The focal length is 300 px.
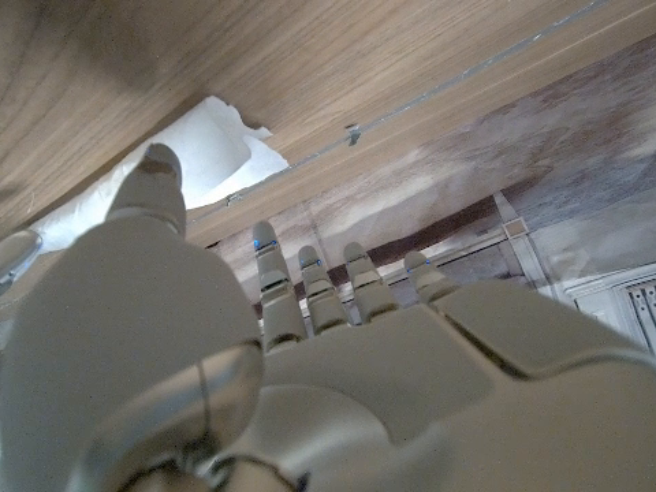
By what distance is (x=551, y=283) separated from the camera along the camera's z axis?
20.37 inches

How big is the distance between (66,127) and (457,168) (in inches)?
21.83

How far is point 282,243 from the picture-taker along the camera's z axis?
0.66 m

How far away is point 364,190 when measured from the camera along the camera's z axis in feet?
2.00

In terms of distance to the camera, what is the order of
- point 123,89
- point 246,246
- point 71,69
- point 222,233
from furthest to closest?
point 246,246 > point 222,233 > point 123,89 > point 71,69

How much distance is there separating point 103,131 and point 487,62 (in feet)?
1.07

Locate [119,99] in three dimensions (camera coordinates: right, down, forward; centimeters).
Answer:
(-9.9, -6.4, 13.2)

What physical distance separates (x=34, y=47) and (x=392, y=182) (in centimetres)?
54.9

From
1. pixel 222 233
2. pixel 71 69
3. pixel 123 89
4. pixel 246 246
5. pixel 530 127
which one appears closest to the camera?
pixel 71 69

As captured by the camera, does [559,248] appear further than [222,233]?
No

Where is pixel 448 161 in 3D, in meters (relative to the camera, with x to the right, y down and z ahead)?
(0.201, -0.132, 0.568)

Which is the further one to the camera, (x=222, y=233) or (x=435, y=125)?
(x=222, y=233)

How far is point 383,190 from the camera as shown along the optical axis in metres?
0.60

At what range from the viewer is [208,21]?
0.12 meters

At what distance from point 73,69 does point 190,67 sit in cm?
4.8

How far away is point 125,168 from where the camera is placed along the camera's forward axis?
6.72 inches

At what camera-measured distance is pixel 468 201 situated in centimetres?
55.6

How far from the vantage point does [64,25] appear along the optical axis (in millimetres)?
90

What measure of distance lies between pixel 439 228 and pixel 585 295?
21.3 centimetres

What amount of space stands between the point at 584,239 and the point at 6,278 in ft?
2.13

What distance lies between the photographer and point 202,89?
15.6 centimetres

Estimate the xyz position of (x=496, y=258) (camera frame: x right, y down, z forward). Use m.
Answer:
(0.263, 0.020, 0.536)
